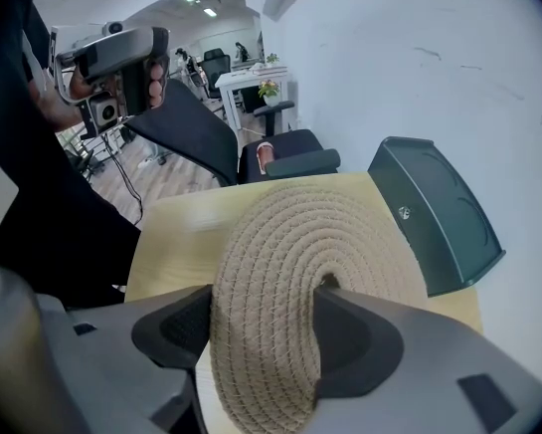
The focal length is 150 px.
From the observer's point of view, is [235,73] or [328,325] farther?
[235,73]

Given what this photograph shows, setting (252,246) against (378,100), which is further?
(378,100)

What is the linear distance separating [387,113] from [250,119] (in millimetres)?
1985

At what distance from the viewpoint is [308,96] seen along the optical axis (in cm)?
77.6

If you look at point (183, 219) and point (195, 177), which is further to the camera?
point (195, 177)

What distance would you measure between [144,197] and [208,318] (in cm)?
176.2

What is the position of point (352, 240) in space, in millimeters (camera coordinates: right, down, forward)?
(58, 17, 99)

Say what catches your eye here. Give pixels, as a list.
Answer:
- lid (290, 276)

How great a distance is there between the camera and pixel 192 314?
6.2 cm

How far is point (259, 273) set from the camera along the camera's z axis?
9.3 centimetres

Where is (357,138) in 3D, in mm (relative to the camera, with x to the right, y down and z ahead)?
(312, -278, 459)

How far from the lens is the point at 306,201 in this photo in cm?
10.5

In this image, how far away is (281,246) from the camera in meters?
0.10

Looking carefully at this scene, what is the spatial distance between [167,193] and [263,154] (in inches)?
44.09

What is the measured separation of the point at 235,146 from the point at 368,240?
804 mm

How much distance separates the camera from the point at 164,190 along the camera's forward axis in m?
1.30

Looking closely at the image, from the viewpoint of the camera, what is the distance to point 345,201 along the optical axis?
10.6 cm

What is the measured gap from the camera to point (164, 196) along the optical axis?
4.113 feet
